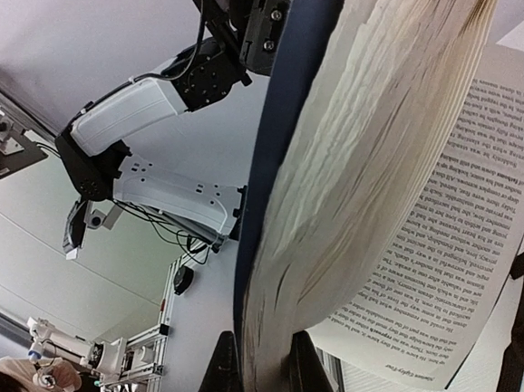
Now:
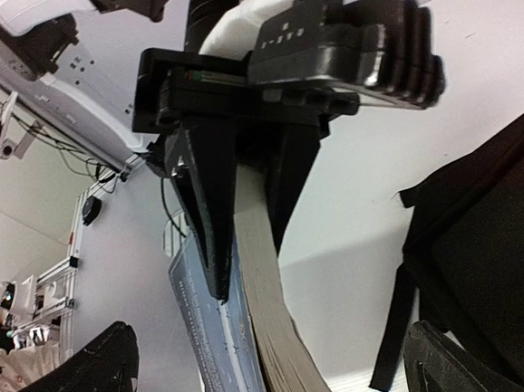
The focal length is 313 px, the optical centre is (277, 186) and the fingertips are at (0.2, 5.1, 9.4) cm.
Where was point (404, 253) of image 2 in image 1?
[514, 335]
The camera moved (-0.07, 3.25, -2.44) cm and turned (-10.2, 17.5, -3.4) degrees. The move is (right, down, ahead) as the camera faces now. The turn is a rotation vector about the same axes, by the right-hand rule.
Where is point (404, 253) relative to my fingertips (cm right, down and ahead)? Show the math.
Same point in image 1: (514, 335)
Lens distortion: too large to triangulate
Depth by eye ≈ 30.5 cm
Right of the camera ≈ 13.4 cm
Down from the camera ≈ 7.0 cm
Offset = (right, down, depth) - fingertips = (13.4, 7.0, 30.5) - (0.2, 5.1, 9.4) = (13.2, 1.9, 21.1) cm
If I closed now, would that point be between the fingertips? no
